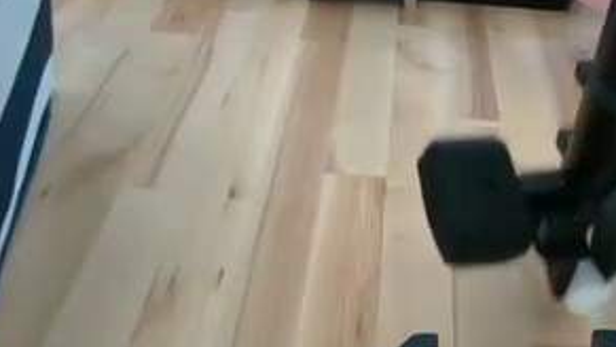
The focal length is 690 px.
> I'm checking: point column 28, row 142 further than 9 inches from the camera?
yes
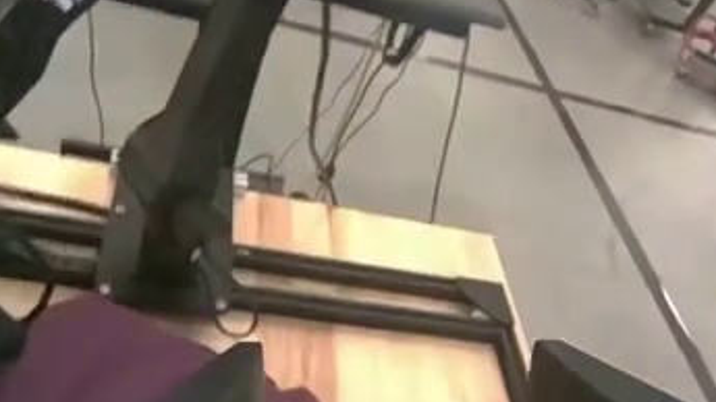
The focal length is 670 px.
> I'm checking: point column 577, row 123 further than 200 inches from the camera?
no
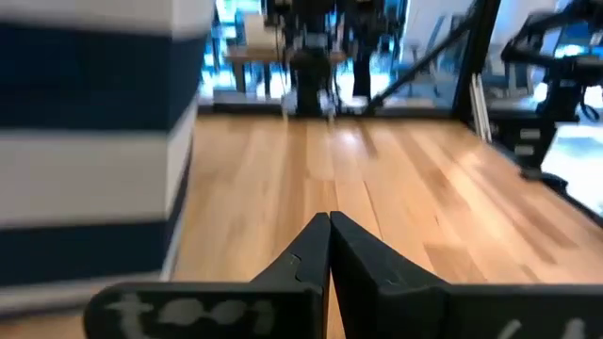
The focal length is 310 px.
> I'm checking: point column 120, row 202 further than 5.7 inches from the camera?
yes
